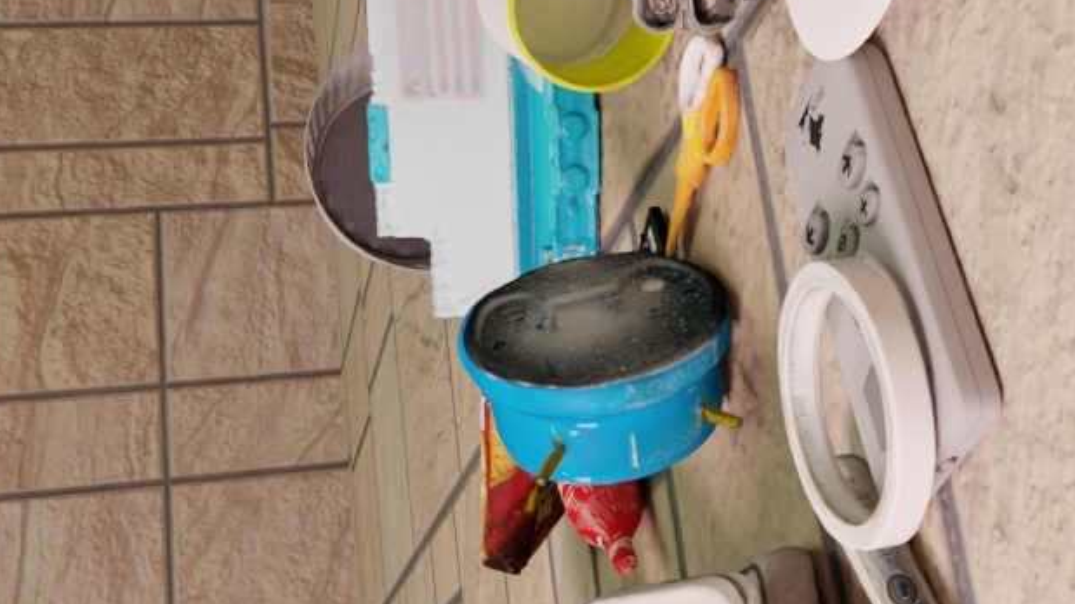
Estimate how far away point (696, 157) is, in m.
0.72
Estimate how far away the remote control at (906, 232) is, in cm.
52.9
